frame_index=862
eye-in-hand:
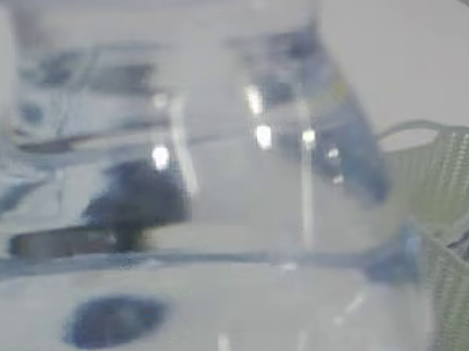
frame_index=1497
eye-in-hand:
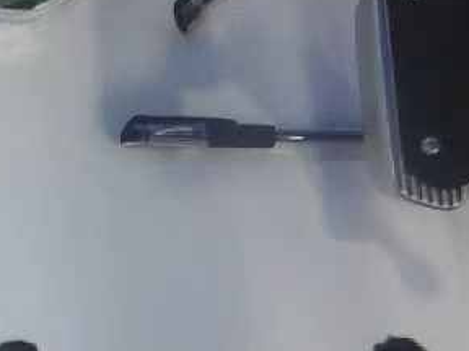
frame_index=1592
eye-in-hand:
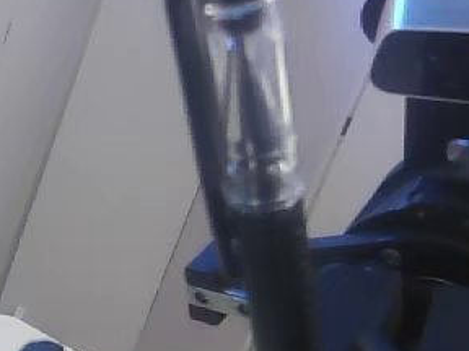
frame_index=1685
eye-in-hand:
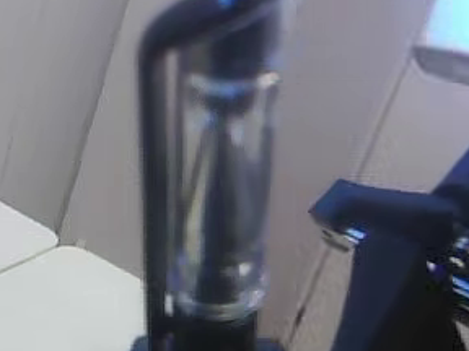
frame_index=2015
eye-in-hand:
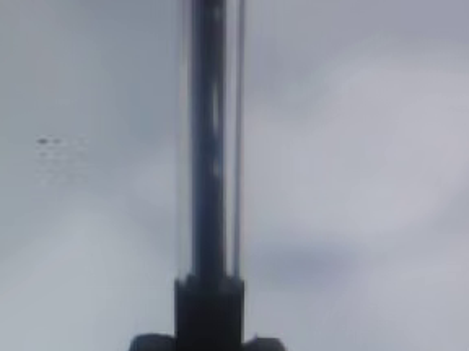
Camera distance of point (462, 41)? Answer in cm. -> 36.9cm
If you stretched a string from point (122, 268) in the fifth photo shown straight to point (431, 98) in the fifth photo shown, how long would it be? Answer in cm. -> 15.6cm
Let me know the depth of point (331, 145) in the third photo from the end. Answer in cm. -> 188.9cm
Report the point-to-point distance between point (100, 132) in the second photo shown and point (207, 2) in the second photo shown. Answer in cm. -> 7.6cm
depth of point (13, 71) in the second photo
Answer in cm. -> 33.1cm
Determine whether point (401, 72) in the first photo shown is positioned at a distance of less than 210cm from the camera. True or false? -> true
